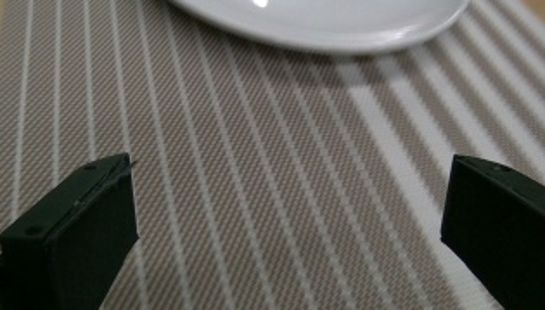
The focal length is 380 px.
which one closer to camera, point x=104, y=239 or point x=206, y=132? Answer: The closer one is point x=104, y=239.
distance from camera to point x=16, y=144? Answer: I'd estimate 13.5 centimetres.
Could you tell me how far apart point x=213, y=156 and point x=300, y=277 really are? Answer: Approximately 5.5 centimetres.
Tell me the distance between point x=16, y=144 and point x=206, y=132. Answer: Straight line: 7.1 centimetres.
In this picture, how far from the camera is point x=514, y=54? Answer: About 21.6 centimetres from the camera.
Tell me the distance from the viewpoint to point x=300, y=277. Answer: Close to 12.6 centimetres.
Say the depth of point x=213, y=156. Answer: Its depth is about 14.6 centimetres.
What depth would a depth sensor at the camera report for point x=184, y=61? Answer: That's 17.2 centimetres.
